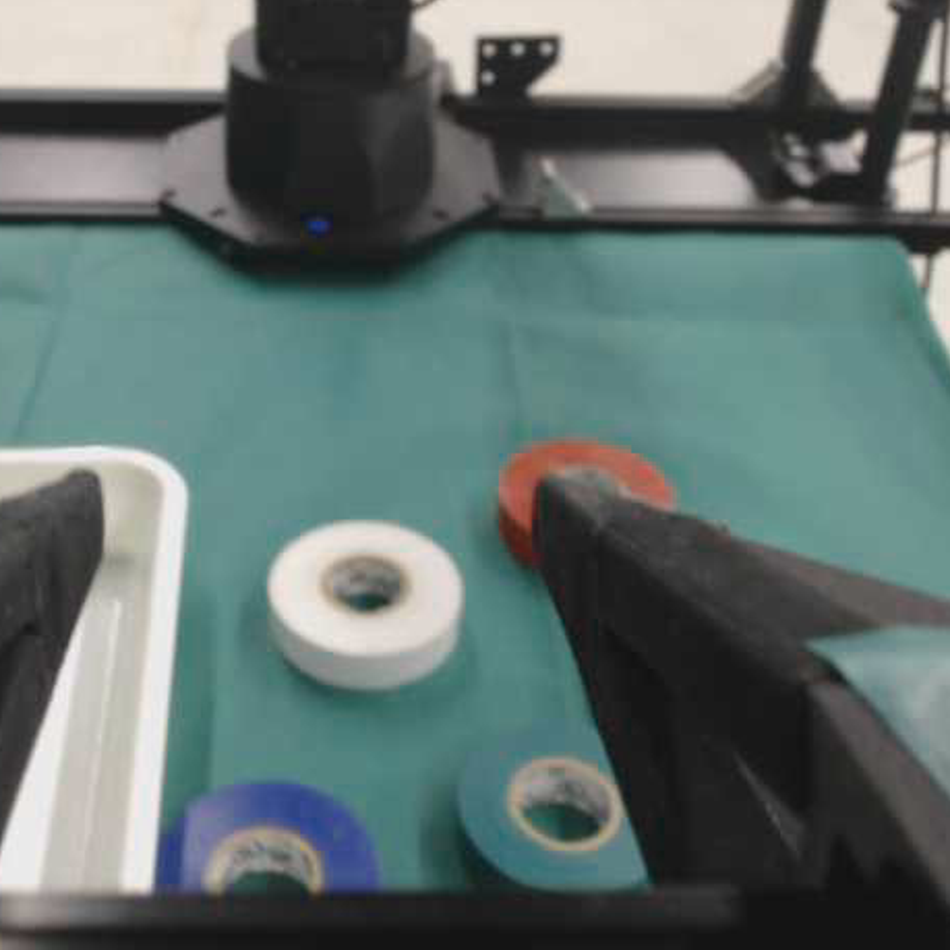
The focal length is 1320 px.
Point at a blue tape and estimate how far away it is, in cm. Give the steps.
Location: (276, 826)
Edge pixels: (268, 783), (268, 872)
Span in pixels = 872 - 783 = 89 px
Real span: about 2.9 cm
Distance = focal length * real span / span in pixels = 1320 * 2.9 / 89 = 43.0 cm
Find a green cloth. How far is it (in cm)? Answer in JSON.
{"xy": [777, 371], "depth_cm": 68.2}
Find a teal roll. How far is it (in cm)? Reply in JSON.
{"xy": [543, 814], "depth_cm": 45.7}
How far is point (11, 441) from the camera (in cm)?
62.5
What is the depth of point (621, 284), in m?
0.743
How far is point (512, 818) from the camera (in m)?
0.436
